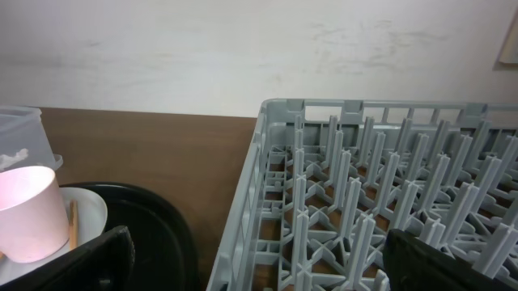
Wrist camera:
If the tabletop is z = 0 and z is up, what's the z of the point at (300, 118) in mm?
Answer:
74 millimetres
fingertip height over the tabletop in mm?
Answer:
178 millimetres
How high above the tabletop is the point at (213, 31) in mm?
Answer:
198 millimetres
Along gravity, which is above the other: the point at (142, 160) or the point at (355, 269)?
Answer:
The point at (355, 269)
